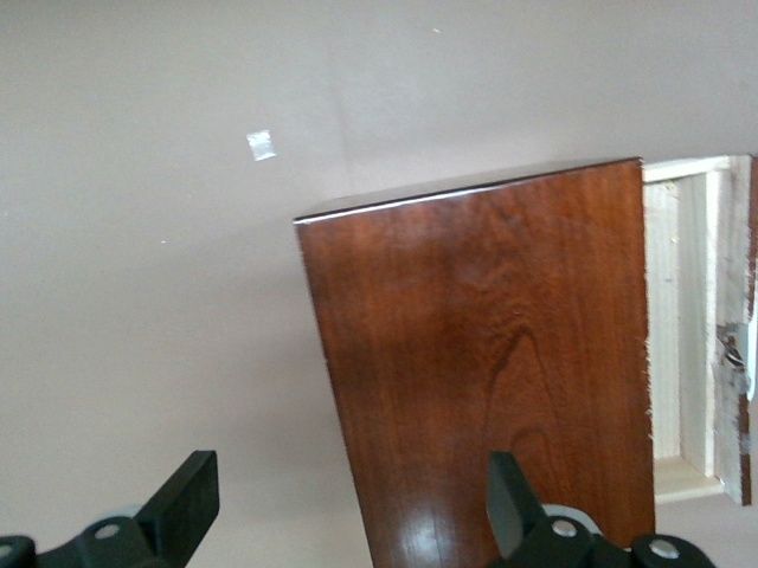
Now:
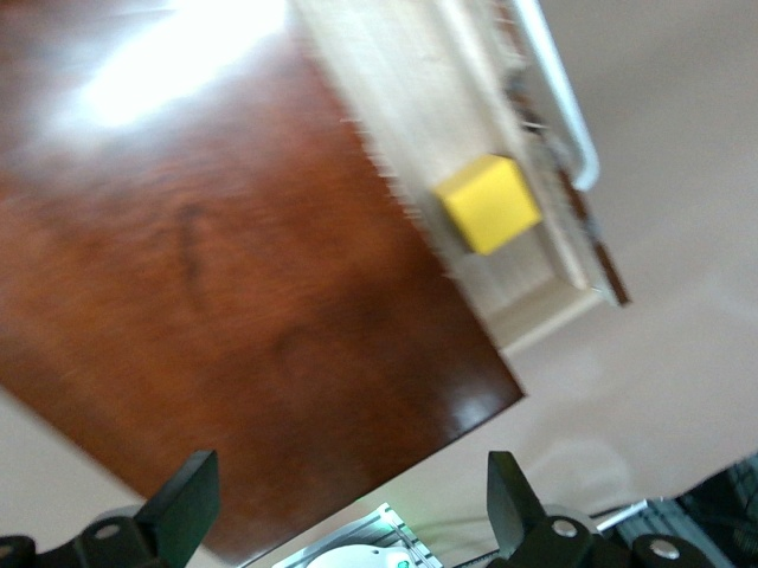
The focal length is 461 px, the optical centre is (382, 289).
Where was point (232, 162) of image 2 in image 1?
[567, 314]
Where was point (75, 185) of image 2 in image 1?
[471, 288]
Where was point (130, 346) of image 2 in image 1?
[432, 395]
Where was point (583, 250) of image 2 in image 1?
[728, 451]
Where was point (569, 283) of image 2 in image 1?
[695, 467]
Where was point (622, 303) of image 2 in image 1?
[745, 504]
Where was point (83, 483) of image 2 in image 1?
hidden
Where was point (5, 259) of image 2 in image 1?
[400, 312]
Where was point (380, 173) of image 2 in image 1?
[647, 357]
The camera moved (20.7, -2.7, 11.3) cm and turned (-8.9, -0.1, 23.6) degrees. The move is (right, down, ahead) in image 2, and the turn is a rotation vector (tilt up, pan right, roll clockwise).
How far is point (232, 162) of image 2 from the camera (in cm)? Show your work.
Match in image 1: (567, 314)
Lens distortion: small
Corrected for the turn = (567, 314) rotated by (8.9, 0.1, -23.6) degrees = (551, 166)
Shift in x = 551 - 232 = 319 px
Pixels from centre = 551 - 382 = 169 px
Depth = (focal length * move right - pixels from centre * move ahead) / shift = (461 * 20.7 - 169 * 11.3) / 319 = (9542.7 - 1909.7) / 319 = 7633 / 319 = 23.9 cm
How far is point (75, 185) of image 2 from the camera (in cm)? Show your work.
Match in image 1: (471, 288)
Lens distortion: small
Corrected for the turn = (471, 288) rotated by (8.9, 0.1, -23.6) degrees = (451, 181)
Shift in x = 451 - 75 = 376 px
Pixels from centre = 451 - 382 = 69 px
Depth = (focal length * move right - pixels from centre * move ahead) / shift = (461 * 20.7 - 69 * 11.3) / 376 = (9542.7 - 779.7) / 376 = 8763 / 376 = 23.3 cm
